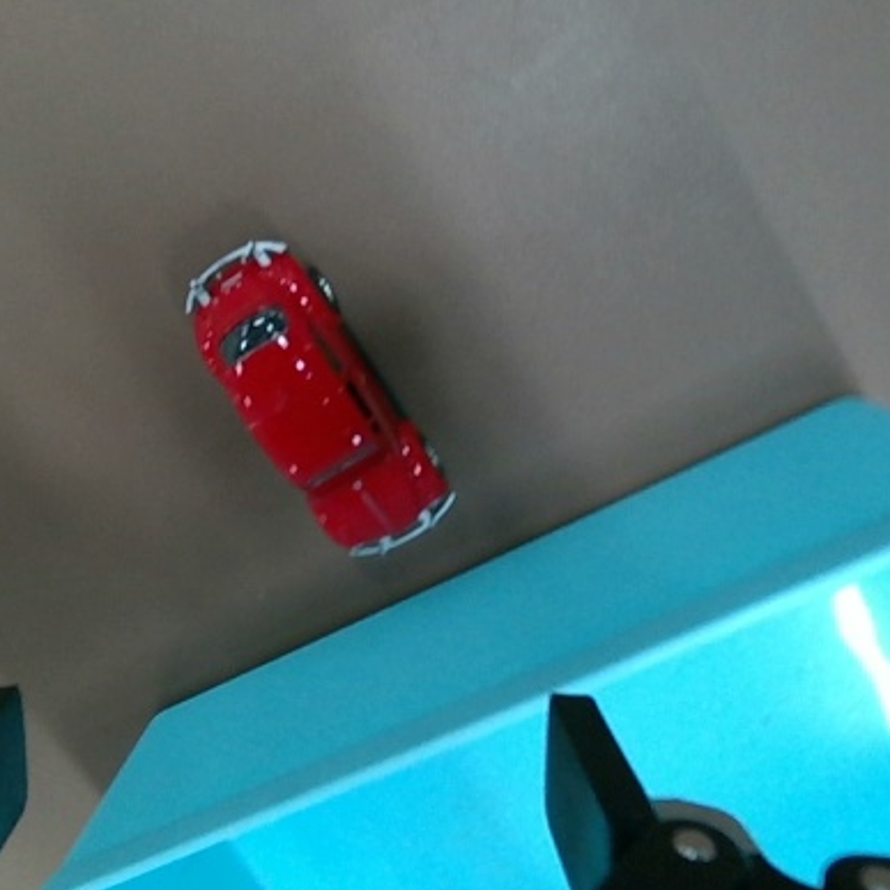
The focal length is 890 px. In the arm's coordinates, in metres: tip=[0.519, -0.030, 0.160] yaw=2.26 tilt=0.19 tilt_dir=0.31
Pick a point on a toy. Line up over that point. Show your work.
Toy: pixel (309, 394)
Spot straight below the gripper: (342, 465)
Gap right in the picture ~ -0.009 m
Gap up in the picture ~ 0.023 m
Picture right, in the arm's axes = (cos(yaw), sin(yaw)) = (cos(2.26), sin(2.26)) = (-0.636, 0.772)
Picture up, in the arm's axes = (-sin(yaw), cos(yaw)) = (-0.772, -0.636)
Move = gap right * picture right + gap up * picture up = -0.009 * (-0.636, 0.772) + 0.023 * (-0.772, -0.636) = (-0.012, -0.022) m
Goal = tip + move = (0.519, -0.030) + (-0.012, -0.022) = (0.507, -0.052) m
Length of the move = sqrt((-0.012)**2 + (-0.022)**2) = 0.025 m
Lined up already (within 0.02 m)? 0.025 >= 0.02, so no
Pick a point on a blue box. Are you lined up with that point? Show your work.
Blue box: pixel (819, 628)
Spot straight below the gripper: (342, 465)
Gap right in the picture ~ 0.174 m
Gap up in the picture ~ -0.076 m
Picture right, in the arm's axes = (cos(yaw), sin(yaw)) = (cos(2.26), sin(2.26)) = (-0.636, 0.772)
Picture up, in the arm's axes = (-sin(yaw), cos(yaw)) = (-0.772, -0.636)
Move = gap right * picture right + gap up * picture up = 0.174 * (-0.636, 0.772) + (-0.076) * (-0.772, -0.636) = (-0.052, 0.183) m
Goal = tip + move = (0.519, -0.030) + (-0.052, 0.183) = (0.467, 0.153) m
Length of the move = sqrt((-0.052)**2 + 0.183**2) = 0.190 m
Lined up (within 0.02 m)? 0.190 >= 0.02, so no
